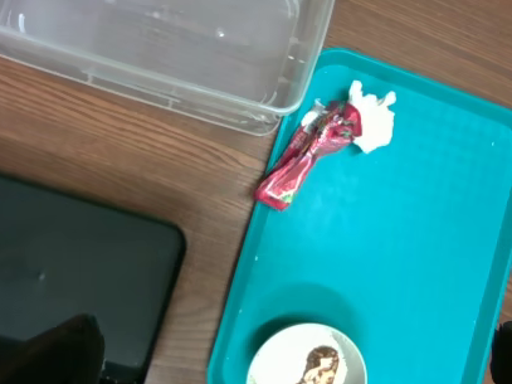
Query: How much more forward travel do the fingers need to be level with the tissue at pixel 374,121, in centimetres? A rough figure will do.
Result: Roughly 36 centimetres.
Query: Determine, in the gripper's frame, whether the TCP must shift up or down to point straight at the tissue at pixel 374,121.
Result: In the end effector's frame, the vertical direction toward the tissue at pixel 374,121 is down.
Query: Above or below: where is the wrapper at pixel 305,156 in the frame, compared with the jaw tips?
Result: The wrapper at pixel 305,156 appears above the jaw tips in the frame.
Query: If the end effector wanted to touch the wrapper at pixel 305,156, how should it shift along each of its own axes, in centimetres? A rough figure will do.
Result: Right by 1 centimetre; down by 8 centimetres; forward by 32 centimetres.
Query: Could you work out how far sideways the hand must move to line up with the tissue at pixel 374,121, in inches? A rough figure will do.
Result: Right by 3 inches.
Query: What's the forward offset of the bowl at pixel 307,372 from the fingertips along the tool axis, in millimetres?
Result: Roughly 229 millimetres.
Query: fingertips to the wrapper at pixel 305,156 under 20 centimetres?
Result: No.
